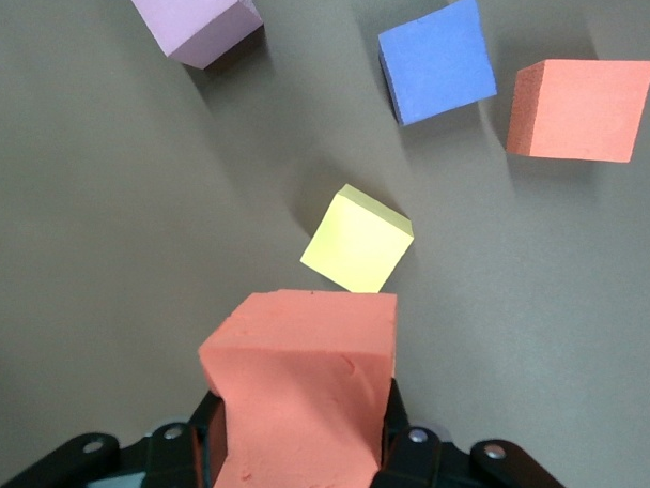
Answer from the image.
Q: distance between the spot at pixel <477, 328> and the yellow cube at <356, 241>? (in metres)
0.152 metres
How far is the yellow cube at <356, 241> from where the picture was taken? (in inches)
11.9 inches
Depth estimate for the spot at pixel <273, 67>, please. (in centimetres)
33.5 centimetres
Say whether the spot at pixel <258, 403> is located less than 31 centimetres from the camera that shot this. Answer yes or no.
Yes
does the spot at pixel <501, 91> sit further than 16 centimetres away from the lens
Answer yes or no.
Yes
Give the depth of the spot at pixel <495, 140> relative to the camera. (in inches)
12.8 inches
